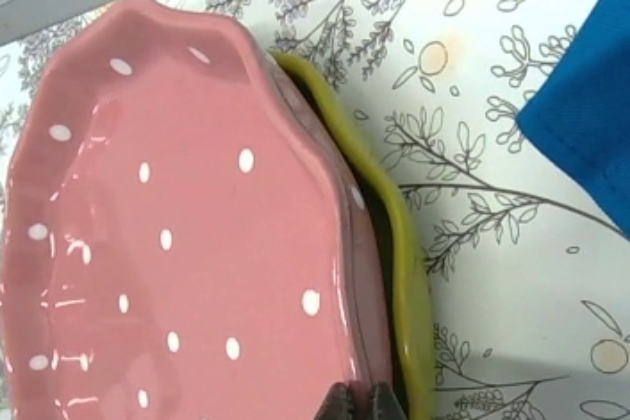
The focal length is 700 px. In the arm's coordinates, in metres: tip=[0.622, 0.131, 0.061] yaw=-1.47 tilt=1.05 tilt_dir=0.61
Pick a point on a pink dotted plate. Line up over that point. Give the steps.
Pink dotted plate: pixel (193, 294)
Going straight down, the gripper lands at: (471, 380)
Offset right in the image ≈ -0.079 m
Offset up in the image ≈ 0.022 m
Image right, in the arm's axes = (cos(yaw), sin(yaw)) = (cos(-1.47), sin(-1.47)) = (0.101, -0.995)
Image up, in the arm's axes = (-sin(yaw), cos(yaw)) = (0.995, 0.101)
Move = offset right * image right + offset up * image up = -0.079 * (0.101, -0.995) + 0.022 * (0.995, 0.101) = (0.014, 0.081) m
New position = tip + move = (0.622, 0.131) + (0.014, 0.081) = (0.636, 0.212) m
Distance to move = sqrt(0.014^2 + 0.081^2) = 0.082 m
Lined up to begin with (within 0.02 m)? 0.082 >= 0.02, so no
